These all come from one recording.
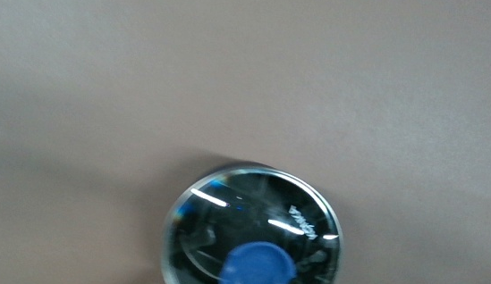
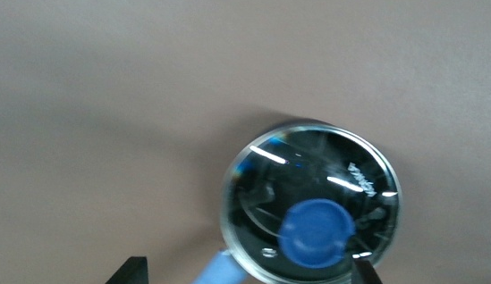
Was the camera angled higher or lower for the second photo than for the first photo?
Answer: lower
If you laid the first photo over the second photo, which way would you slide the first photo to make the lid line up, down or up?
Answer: up
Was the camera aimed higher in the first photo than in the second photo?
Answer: yes
